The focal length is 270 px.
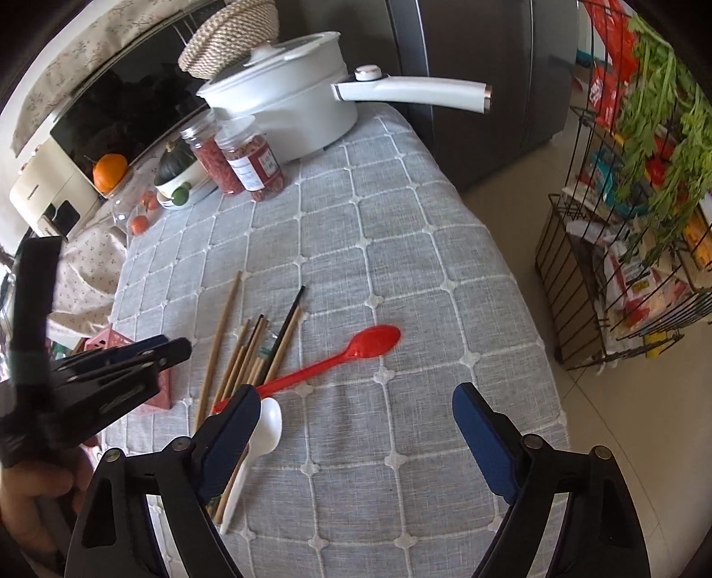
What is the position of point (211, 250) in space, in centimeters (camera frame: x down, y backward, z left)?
(-8.8, -33.6, 20.4)

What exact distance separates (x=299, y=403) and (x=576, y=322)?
437mm

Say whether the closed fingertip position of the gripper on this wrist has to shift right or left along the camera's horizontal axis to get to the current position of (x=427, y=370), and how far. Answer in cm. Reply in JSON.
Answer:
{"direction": "right", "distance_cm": 5.5}

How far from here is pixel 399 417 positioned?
0.660 feet

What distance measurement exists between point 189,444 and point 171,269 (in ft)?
1.23

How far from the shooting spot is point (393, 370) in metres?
0.22

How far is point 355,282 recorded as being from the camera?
0.863 feet

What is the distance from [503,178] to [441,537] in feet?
2.76

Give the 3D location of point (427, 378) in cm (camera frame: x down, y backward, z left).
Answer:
(5.2, -21.0, -5.6)

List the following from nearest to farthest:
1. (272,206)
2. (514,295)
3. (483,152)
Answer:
(514,295) → (272,206) → (483,152)

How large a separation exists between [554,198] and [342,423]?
1.624 ft

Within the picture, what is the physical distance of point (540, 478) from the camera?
0.05m

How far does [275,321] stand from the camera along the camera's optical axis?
0.27 metres

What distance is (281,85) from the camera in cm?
24.7

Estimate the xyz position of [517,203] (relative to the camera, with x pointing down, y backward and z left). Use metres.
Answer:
(-0.301, -0.617, -0.438)

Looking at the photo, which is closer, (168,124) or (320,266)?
(320,266)

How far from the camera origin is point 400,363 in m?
0.22

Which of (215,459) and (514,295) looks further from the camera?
(514,295)

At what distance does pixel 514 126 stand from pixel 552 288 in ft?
1.56

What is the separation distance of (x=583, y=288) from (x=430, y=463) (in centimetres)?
35.0

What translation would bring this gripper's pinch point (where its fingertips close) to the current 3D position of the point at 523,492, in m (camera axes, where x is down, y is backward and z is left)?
(0.011, 0.079, -0.042)

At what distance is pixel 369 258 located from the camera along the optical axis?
271 millimetres

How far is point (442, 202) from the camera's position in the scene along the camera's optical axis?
27.7 cm

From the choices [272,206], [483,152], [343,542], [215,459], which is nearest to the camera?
[215,459]

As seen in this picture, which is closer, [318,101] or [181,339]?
[181,339]

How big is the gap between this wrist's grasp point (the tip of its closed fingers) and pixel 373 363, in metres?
0.10

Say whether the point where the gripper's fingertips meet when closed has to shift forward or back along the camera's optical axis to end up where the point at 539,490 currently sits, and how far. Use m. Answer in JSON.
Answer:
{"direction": "back", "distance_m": 0.080}
